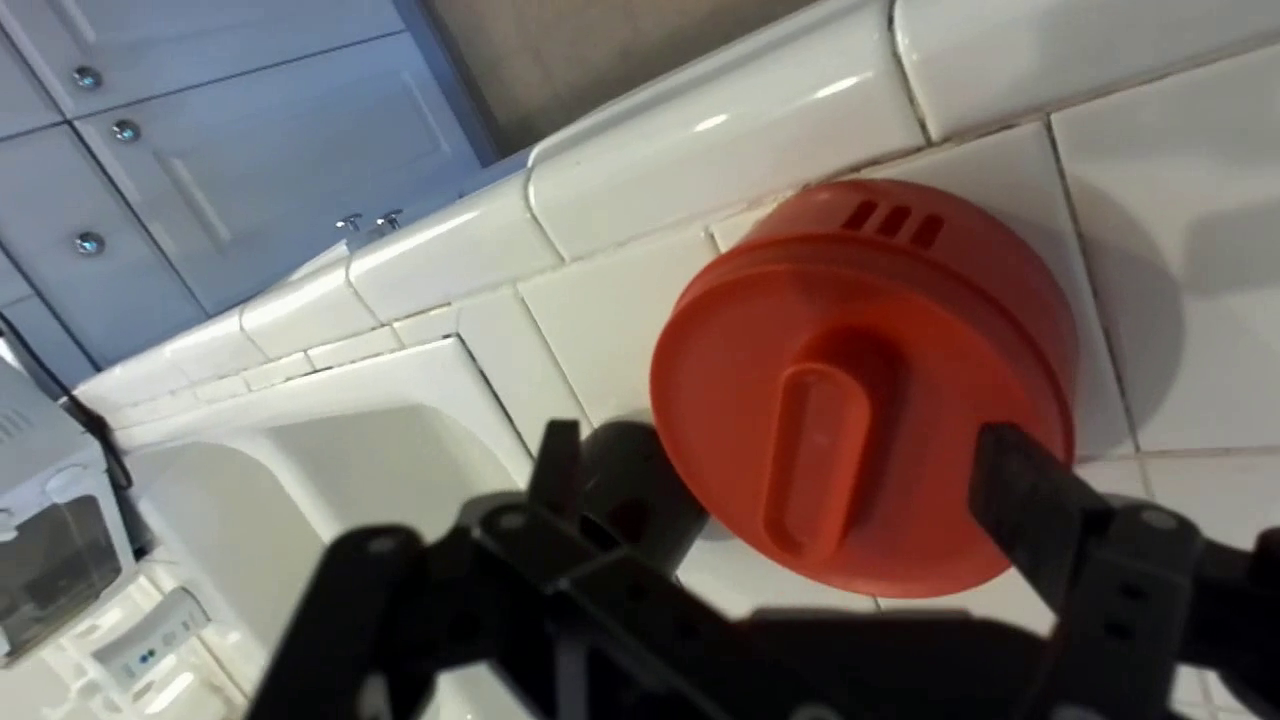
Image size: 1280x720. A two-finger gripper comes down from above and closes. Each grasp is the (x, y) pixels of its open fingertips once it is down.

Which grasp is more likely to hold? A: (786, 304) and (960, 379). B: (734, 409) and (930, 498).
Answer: B

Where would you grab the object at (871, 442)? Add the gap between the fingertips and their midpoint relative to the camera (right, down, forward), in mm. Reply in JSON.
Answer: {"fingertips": [[751, 443], [901, 505]], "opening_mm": 48, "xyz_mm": [54, 34, 221]}

